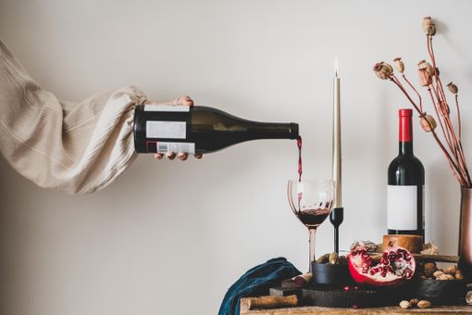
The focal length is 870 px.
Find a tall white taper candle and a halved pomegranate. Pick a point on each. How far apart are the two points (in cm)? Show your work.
Tall white taper candle: at (336, 142), depth ≈ 165.7 cm
Halved pomegranate: at (380, 265), depth ≈ 150.0 cm
Offset in the image plane ≈ 23.4 cm
Depth offset = 165.7 − 150.0 = 15.7 cm
Straight-line distance = √(offset in the image plane² + depth offset²) = √(23.4² + 15.7²) = 28.2 cm
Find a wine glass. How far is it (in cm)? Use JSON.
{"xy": [311, 206], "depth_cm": 158.5}
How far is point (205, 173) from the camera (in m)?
1.87
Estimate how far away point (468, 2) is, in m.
1.84
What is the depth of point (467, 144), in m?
1.85
